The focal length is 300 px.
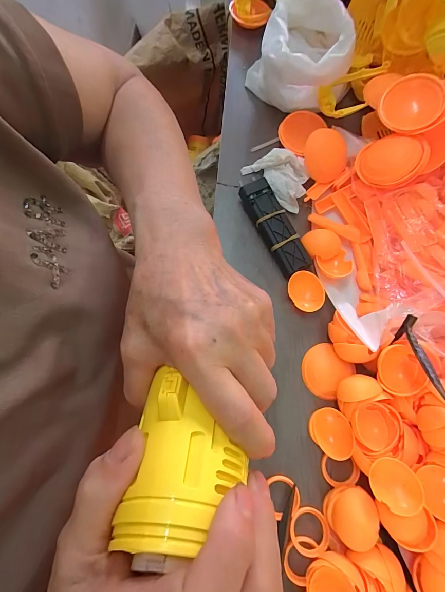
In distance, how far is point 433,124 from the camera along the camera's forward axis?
0.900 feet

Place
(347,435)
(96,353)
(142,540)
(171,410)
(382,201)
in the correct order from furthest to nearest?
1. (382,201)
2. (347,435)
3. (96,353)
4. (171,410)
5. (142,540)

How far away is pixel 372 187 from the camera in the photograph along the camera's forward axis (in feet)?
1.01

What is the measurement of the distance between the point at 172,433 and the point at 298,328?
20.8 centimetres

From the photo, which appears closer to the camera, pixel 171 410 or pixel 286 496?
pixel 171 410

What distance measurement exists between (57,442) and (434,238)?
356 millimetres

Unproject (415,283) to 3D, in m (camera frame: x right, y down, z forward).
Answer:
(0.183, -0.012, 0.278)

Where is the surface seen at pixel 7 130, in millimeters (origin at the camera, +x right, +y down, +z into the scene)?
(-108, -83, 150)

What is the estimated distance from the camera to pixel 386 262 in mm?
288

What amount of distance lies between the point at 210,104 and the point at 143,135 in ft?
2.14

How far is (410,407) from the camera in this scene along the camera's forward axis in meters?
0.26

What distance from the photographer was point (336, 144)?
1.086ft

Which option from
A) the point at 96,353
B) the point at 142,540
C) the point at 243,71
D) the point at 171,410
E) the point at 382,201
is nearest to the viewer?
the point at 142,540

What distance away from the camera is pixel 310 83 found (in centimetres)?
30.8

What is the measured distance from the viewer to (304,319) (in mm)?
314

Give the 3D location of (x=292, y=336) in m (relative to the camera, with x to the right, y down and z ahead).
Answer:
(0.074, 0.043, 0.312)

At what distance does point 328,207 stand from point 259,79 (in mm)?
181

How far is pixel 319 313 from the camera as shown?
310mm

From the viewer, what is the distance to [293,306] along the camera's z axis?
31.7cm

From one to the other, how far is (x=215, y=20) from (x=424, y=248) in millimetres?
613

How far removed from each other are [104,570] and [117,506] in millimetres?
23

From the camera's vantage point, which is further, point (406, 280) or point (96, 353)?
point (406, 280)

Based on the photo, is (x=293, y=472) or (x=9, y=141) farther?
(x=293, y=472)
